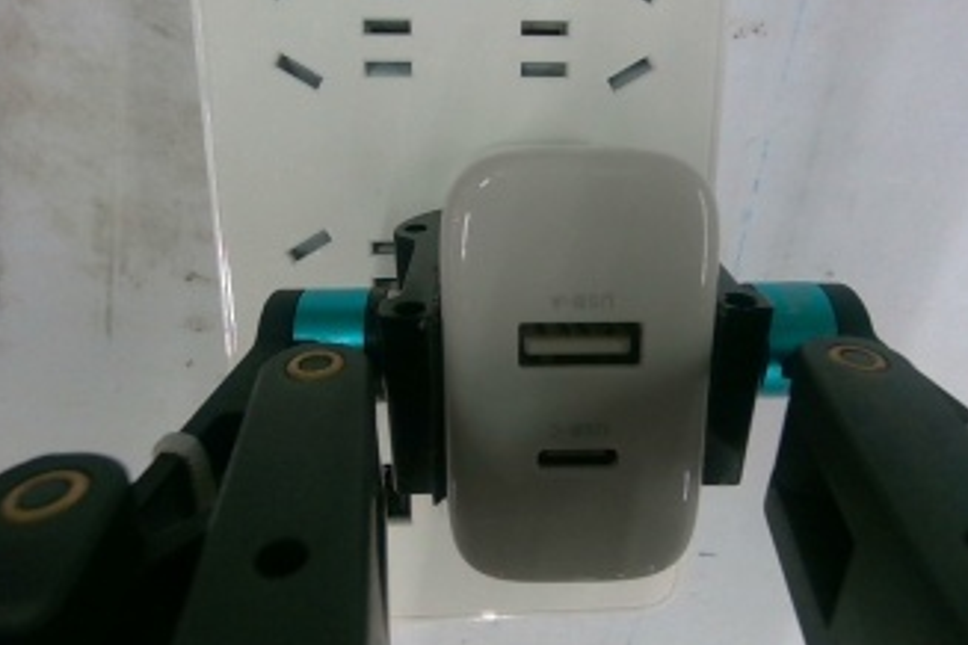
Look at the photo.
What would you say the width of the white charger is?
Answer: Best guess: 0.035 metres.
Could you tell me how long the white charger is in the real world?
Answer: 0.060 metres or so.
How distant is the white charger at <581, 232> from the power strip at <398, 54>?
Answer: That's roughly 0.046 metres.
